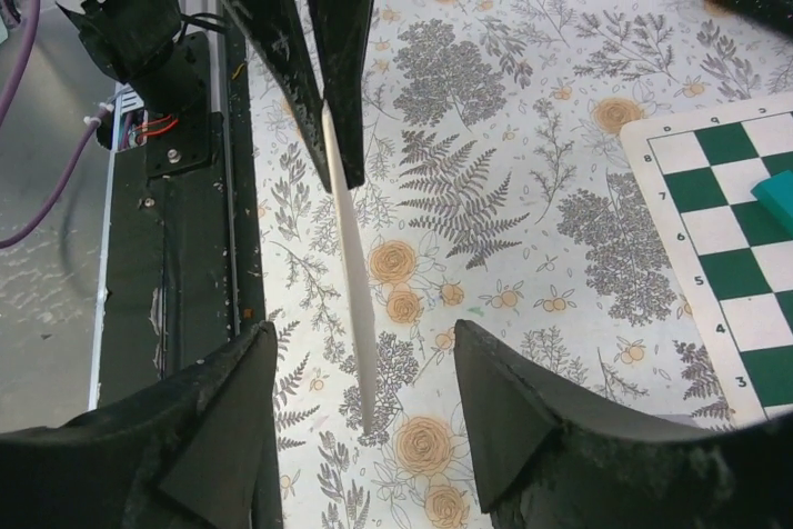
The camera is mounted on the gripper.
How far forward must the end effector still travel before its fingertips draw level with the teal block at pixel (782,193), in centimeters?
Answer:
18.7 cm
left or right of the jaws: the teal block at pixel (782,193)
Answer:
Right
